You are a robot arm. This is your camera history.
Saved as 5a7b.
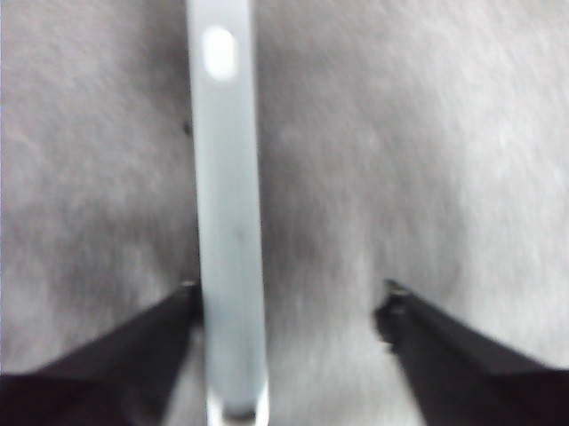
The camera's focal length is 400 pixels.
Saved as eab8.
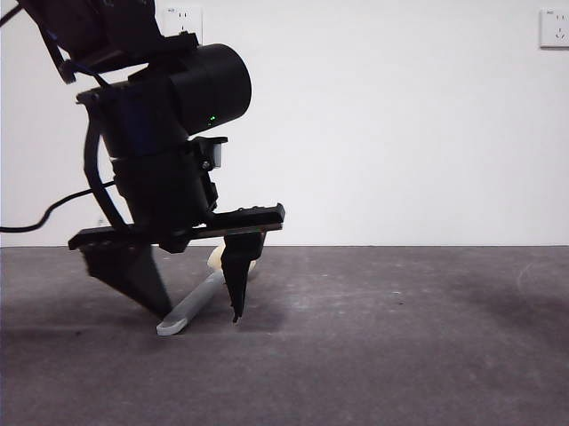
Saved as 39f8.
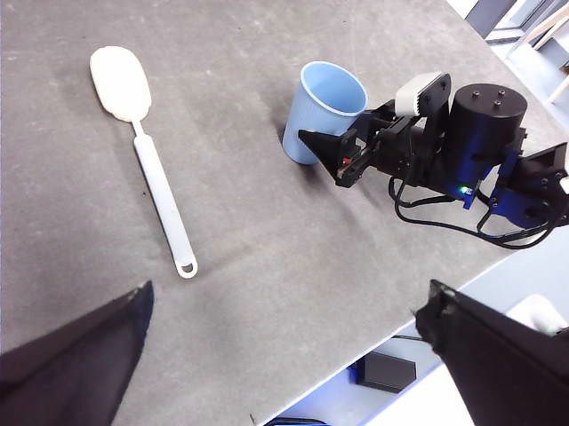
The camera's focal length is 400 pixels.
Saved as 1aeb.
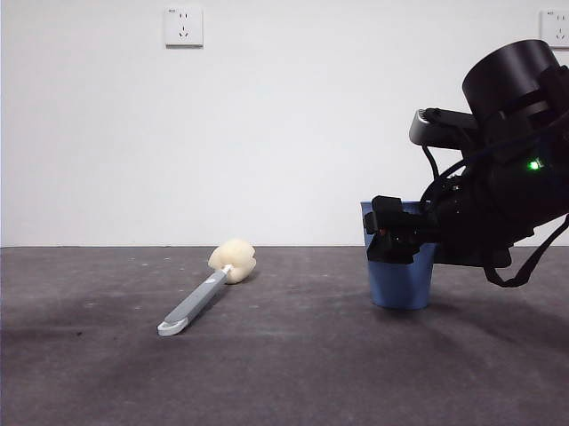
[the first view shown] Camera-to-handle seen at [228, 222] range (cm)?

12.0

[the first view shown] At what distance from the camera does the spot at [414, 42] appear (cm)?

15.4

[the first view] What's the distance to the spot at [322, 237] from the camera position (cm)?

14.3

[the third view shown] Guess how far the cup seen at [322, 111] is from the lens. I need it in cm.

43.2

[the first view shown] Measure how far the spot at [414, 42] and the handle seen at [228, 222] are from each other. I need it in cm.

10.0

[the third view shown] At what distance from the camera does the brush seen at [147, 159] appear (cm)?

42.4

